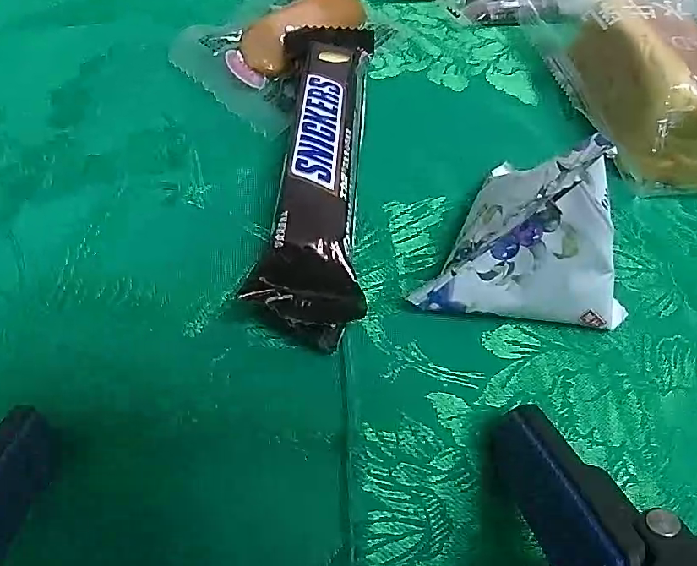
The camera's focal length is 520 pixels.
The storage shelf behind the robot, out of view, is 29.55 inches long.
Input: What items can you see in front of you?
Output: Snickers bar, pale triangular packet, clear-wrapped foods
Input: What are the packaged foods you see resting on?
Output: A shiny green patterned cloth
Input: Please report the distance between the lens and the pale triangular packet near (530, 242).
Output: 12 cm.
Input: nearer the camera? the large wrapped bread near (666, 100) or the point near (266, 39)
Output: The large wrapped bread.
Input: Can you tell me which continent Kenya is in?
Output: Africa
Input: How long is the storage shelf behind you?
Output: The storage shelf is 29.55 inches long.
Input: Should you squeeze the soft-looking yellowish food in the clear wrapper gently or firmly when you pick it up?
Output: Gently
